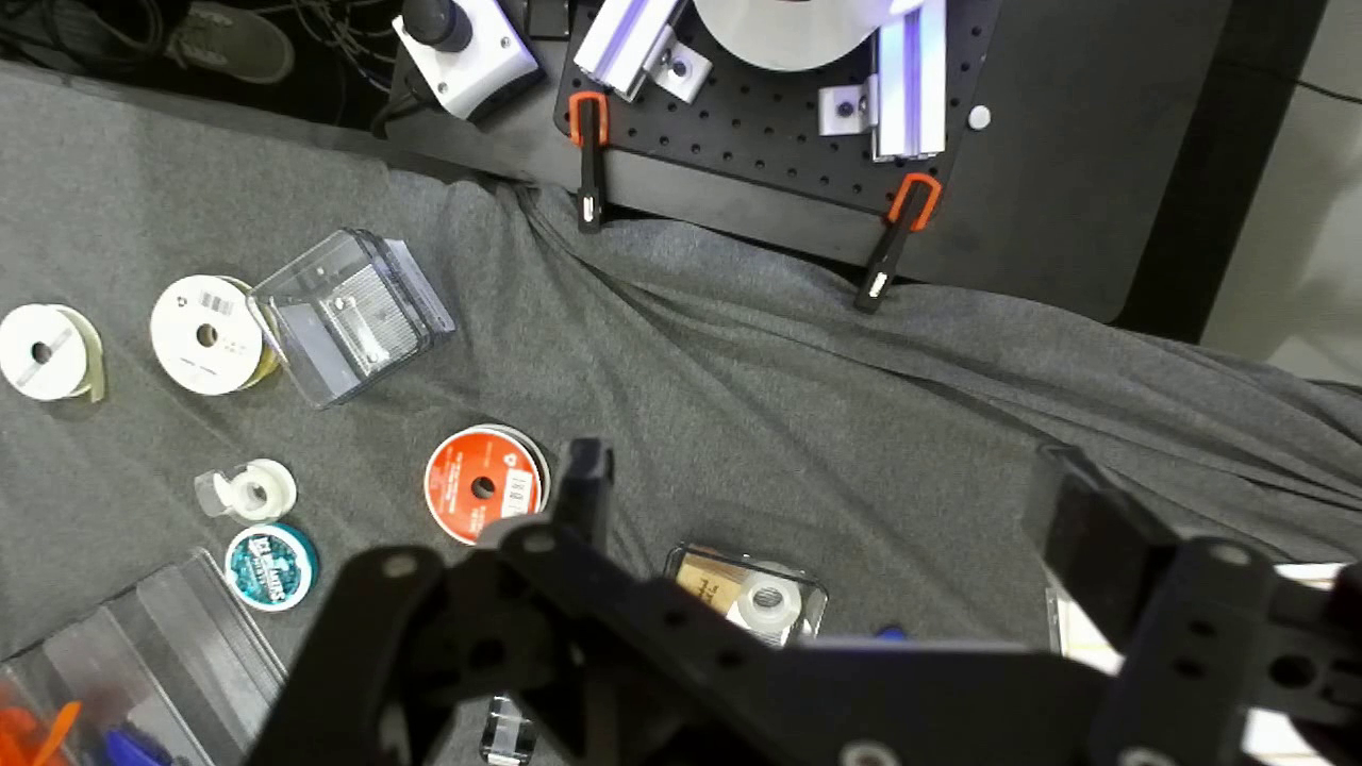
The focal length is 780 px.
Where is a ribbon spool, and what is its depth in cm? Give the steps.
Position in the image: (215, 354)
Opposite edges: (184, 277), (231, 391)
Span in the image = √((231 - 184)² + (391 - 277)²) = 123 px
Physical span ≈ 10.1 cm
Depth = focal length · physical span / span in the image = 780 · 10.1 / 123 = 64.0 cm
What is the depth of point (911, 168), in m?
0.597
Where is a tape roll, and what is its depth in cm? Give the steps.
Position in the image: (49, 338)
Opposite edges: (52, 304), (52, 400)
Span in the image = 400 - 304 = 96 px
Physical span ≈ 8.4 cm
Depth = focal length · physical span / span in the image = 780 · 8.4 / 96 = 68.2 cm
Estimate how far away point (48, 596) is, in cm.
73.6
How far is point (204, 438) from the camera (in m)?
0.696
